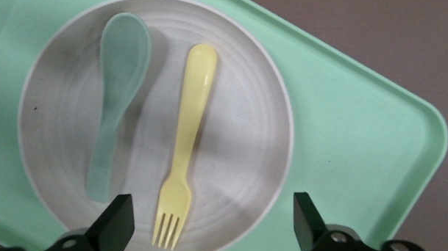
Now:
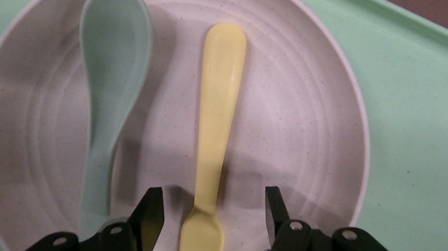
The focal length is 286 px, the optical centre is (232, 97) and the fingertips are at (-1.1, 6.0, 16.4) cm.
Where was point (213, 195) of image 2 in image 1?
[185, 167]
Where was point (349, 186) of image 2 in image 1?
[281, 166]
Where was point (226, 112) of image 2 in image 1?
[199, 107]
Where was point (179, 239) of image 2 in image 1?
[159, 198]
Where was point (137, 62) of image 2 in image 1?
[138, 68]
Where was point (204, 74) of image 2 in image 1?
[185, 79]
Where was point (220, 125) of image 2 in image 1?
[193, 116]
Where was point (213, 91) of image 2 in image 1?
[191, 91]
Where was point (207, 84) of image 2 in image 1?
[187, 86]
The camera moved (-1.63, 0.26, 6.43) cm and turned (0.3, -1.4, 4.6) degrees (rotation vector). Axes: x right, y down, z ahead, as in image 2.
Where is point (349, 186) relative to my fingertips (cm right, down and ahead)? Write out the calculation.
Match in image 1: (281, 166)
Lens distortion: small
Corrected for the turn = (281, 166) rotated by (-0.3, 1.4, -4.6) degrees = (294, 163)
Parallax in x = 294 - 349 = -55 px
Pixels from centre = 294 - 232 = 62 px
Depth = (focal length * move right - pixels from centre * move ahead) / parallax = (286 * (-1.63) - 62 * 6.43) / (-55) = (-466.18 - 398.66) / (-55) = -864.84 / (-55) = 15.7 cm
Right of the camera = (x - centre x) * depth / focal length = (349 - 232) * 15.7 / 286 = 6.4 cm
Down from the camera = (y - centre y) * depth / focal length = (186 - 97) * 15.7 / 286 = 4.9 cm
Offset = (right, down, depth) - fingertips = (6.4, 4.9, 15.7) - (-1.1, 6.0, 16.4) = (7.5, -1.1, -0.7) cm
Between the fingers? no
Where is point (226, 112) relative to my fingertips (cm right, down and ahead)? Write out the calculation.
Match in image 1: (199, 107)
Lens distortion: small
Corrected for the turn = (199, 107) rotated by (-0.3, 1.4, -4.6) degrees = (207, 111)
Parallax in x = 207 - 226 = -19 px
Pixels from centre = 207 - 232 = -25 px
Depth = (focal length * move right - pixels from centre * move ahead) / parallax = (286 * (-1.63) - (-25) * 6.43) / (-19) = (-466.18 - (-160.75)) / (-19) = -305.43 / (-19) = 16.1 cm
Right of the camera = (x - centre x) * depth / focal length = (226 - 232) * 16.1 / 286 = -0.3 cm
Down from the camera = (y - centre y) * depth / focal length = (112 - 97) * 16.1 / 286 = 0.8 cm
Offset = (right, down, depth) - fingertips = (-0.3, 0.8, 16.1) - (-1.1, 6.0, 16.4) = (0.8, -5.2, -0.3) cm
Between the fingers? no
